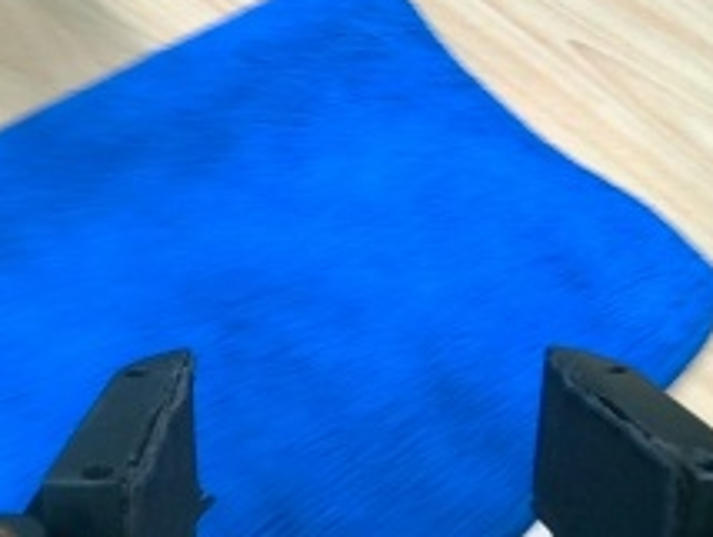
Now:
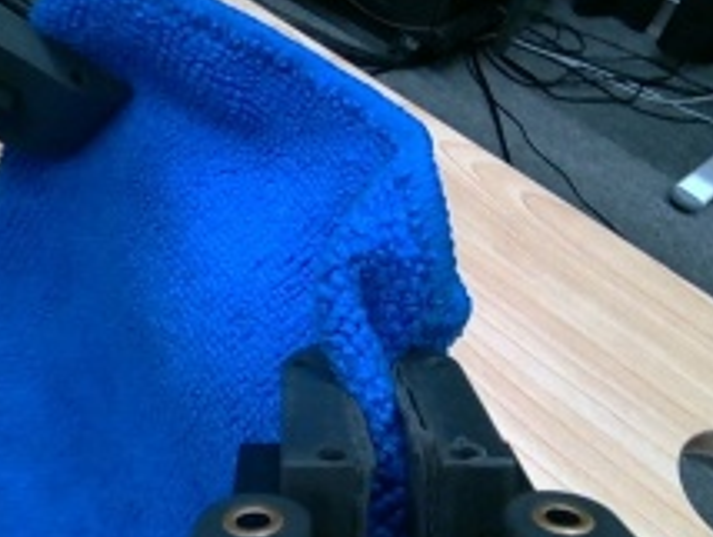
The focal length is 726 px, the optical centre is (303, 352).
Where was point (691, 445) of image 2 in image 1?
out of view
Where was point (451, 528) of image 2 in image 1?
on the gripper
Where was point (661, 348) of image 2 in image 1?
out of view
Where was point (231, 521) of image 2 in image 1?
on the gripper
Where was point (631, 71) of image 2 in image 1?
out of view
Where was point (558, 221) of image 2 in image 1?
out of view
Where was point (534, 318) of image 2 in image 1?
out of view
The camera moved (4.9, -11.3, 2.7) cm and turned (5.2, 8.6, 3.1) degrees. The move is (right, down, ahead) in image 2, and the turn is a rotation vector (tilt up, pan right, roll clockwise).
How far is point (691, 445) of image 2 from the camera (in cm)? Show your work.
Match in image 1: out of view, so can't triangulate
Estimated depth ~ 26.6 cm
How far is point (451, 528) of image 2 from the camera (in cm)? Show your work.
Match in image 1: it moves with the camera, so can't triangulate
Estimated depth ~ 7.6 cm
